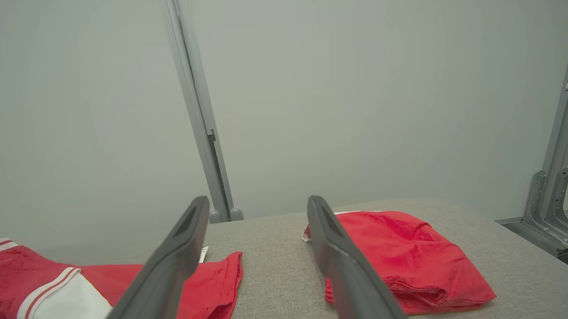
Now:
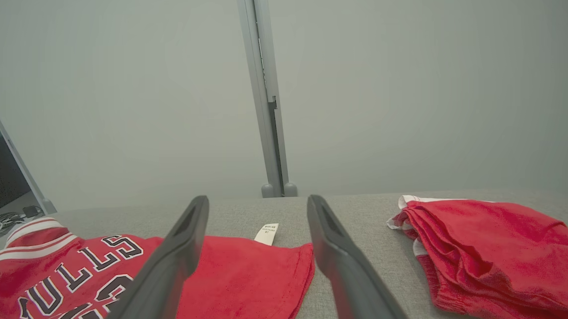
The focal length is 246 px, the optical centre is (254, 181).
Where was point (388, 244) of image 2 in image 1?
[301, 255]
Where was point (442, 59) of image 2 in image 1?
[349, 94]
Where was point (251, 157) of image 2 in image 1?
[195, 185]
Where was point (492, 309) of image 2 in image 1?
hidden
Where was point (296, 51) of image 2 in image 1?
[228, 89]
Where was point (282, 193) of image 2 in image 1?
[228, 218]
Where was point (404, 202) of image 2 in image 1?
hidden
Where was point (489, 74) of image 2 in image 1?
[387, 105]
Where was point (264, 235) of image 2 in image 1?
hidden
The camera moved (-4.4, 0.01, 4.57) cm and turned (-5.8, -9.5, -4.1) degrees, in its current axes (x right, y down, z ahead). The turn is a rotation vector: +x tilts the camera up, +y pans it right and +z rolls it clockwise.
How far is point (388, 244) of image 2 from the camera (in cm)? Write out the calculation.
Match in image 1: (301, 255)
Lens distortion: small
With the camera's turn undone = (301, 255) rotated by (5.8, 9.5, 4.1) degrees = (338, 236)
Parallax in x = 338 - 388 = -50 px
Pixels from centre = 338 - 254 = 84 px
Depth = (focal length × move right - pixels from centre × move ahead) / parallax = (246 × (-4.4) - 84 × 4.57) / (-50) = (-1082.4 - 383.88) / (-50) = -1466.28 / (-50) = 29.3 cm
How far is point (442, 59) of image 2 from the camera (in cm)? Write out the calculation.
Match in image 1: (349, 94)
Lens distortion: too large to triangulate
Depth by eye ≈ 53.4 cm
